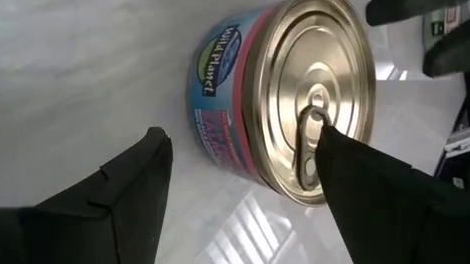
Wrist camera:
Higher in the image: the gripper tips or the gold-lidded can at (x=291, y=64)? The gold-lidded can at (x=291, y=64).
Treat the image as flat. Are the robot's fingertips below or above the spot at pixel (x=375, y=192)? Above.
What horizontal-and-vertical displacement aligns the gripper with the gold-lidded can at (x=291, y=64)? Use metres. Right by 0.019 m / up by 0.023 m.
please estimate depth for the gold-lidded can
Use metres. 0.119 m.
